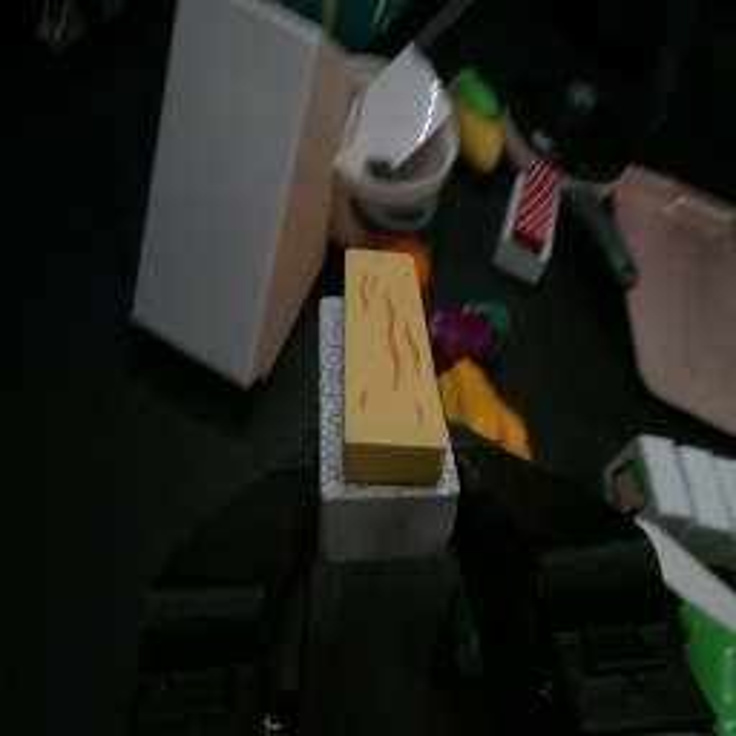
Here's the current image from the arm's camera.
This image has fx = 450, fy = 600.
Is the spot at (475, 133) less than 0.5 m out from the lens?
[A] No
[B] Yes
[B] Yes
